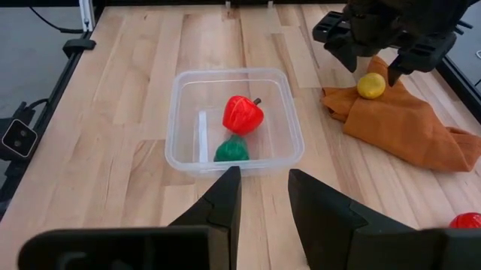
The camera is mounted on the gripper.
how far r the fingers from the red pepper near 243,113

25.0 cm

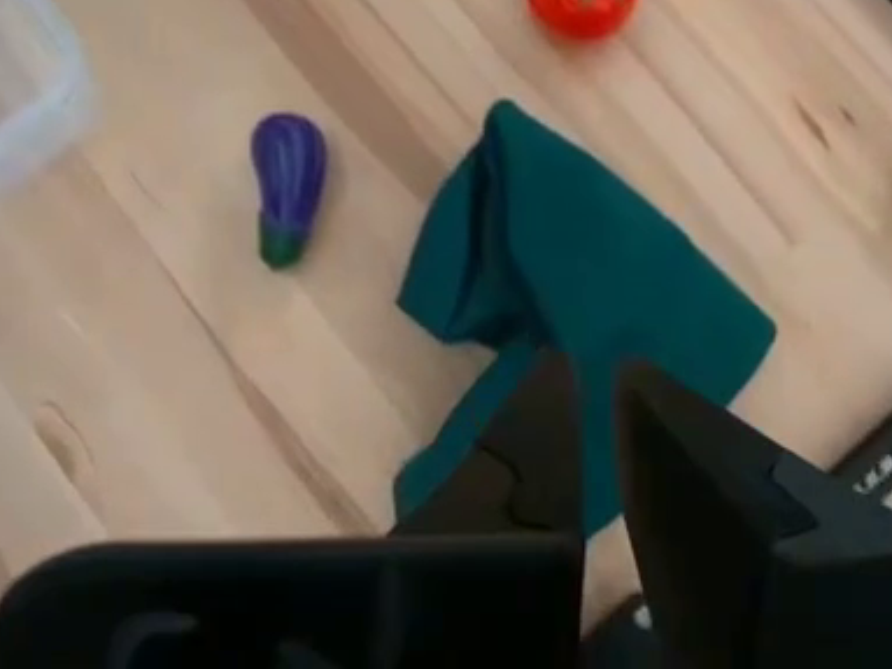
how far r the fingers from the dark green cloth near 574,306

21.1 cm

